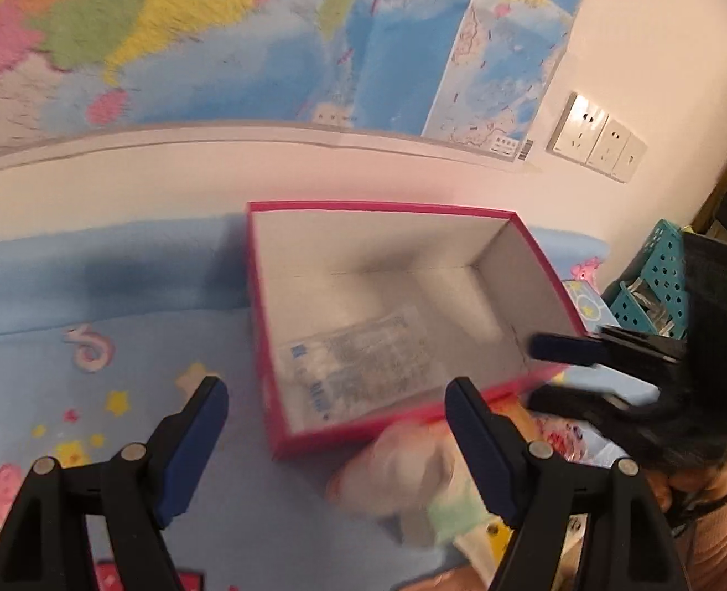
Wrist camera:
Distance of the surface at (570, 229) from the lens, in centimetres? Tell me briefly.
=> The distance from the camera to the surface at (570, 229) is 49.2 cm.
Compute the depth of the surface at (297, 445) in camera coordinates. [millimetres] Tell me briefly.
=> From the lens, the surface at (297, 445) is about 183 mm away.
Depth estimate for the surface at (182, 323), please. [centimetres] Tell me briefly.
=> From where the picture was taken, the surface at (182, 323) is about 27.5 cm away.
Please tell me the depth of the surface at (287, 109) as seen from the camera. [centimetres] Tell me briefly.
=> From the viewpoint of this photo, the surface at (287, 109) is 23.8 cm away.
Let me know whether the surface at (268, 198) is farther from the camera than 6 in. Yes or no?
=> yes
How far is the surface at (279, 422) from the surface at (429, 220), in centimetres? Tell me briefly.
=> Measured point to point, the surface at (279, 422) and the surface at (429, 220) are 23.3 cm apart.
